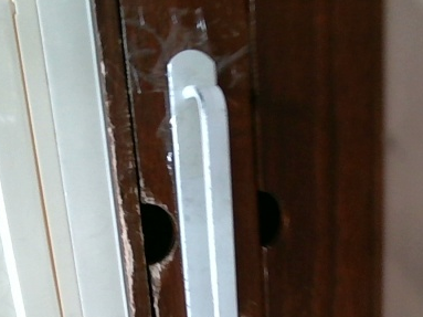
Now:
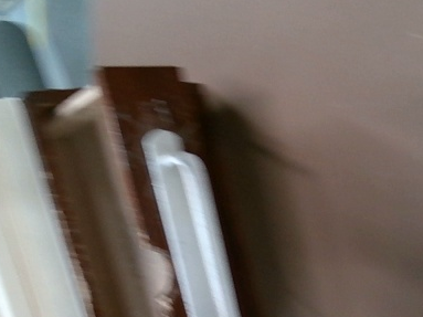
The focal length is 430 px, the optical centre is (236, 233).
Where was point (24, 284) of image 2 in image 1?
[45, 231]
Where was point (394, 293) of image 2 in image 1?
out of view
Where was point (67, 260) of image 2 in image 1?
[115, 208]
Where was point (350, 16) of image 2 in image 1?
out of view
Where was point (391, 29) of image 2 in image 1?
out of view
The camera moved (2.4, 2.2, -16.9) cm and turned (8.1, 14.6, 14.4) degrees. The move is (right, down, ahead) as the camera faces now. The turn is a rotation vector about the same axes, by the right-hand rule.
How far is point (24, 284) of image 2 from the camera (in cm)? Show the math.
Same point in image 1: (45, 231)
Lens distortion: small
Corrected for the turn = (45, 231) rotated by (-8.1, -14.6, -14.4) degrees = (-96, 369)
Shift in x = -96 - 24 = -120 px
Pixels from centre = -96 - 236 = -332 px
Depth = (focal length * move right - pixels from centre * move ahead) / shift = (430 * 2.4 - (-332) * (-16.9)) / (-120) = (1032 - 5610.8) / (-120) = -4578.8 / (-120) = 38.2 cm
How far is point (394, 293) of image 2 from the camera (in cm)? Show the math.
Same point in image 1: out of view, so can't triangulate
Depth by eye ~ 40.9 cm
